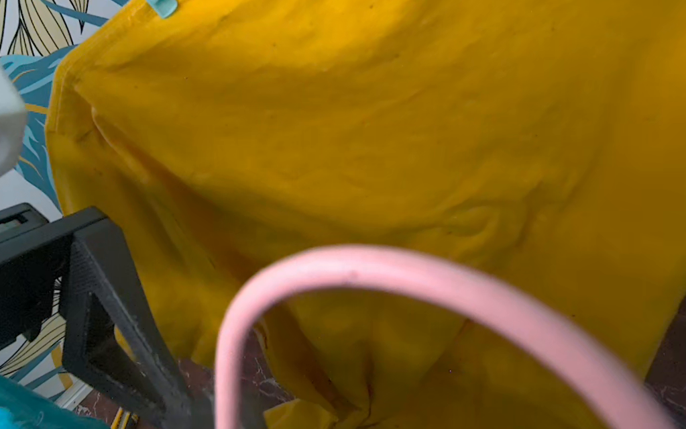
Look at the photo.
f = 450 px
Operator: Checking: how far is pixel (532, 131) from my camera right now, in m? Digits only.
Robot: 0.307
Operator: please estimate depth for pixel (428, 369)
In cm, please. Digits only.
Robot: 47.7
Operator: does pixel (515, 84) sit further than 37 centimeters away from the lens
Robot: no
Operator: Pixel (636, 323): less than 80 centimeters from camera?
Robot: yes
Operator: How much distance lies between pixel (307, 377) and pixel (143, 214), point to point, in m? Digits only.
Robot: 0.252
